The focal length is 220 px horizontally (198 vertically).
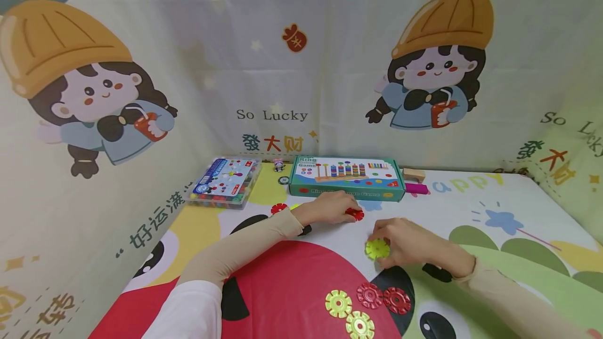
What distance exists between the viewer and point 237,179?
636mm

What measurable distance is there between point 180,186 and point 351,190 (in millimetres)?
565

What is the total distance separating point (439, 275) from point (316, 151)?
18.62 inches

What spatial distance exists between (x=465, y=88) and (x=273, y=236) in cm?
62.1

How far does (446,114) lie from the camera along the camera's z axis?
0.600 meters

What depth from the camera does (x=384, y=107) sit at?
601mm

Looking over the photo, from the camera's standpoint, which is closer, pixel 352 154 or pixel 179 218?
pixel 179 218

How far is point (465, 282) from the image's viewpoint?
0.342 metres

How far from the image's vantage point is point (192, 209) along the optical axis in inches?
23.53

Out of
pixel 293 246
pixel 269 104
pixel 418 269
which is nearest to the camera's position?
pixel 418 269

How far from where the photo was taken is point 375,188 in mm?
581

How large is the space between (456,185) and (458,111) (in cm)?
23.3

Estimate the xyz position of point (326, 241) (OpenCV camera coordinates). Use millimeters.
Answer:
(58, 189, 511)

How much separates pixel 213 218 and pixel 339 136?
43.7 centimetres

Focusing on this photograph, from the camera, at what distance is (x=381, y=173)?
24.37 inches

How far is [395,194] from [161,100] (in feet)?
2.235

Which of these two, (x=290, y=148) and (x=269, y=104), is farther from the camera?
(x=290, y=148)

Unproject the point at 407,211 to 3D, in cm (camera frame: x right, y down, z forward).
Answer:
(27.5, 12.4, 56.9)

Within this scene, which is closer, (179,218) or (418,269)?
(418,269)

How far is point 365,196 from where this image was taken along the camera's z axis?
0.594m

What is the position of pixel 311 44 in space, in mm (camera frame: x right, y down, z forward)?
(22, -330, 519)

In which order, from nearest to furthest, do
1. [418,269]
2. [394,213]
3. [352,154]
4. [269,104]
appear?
[418,269] → [394,213] → [269,104] → [352,154]

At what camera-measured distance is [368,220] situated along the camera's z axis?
55.5cm
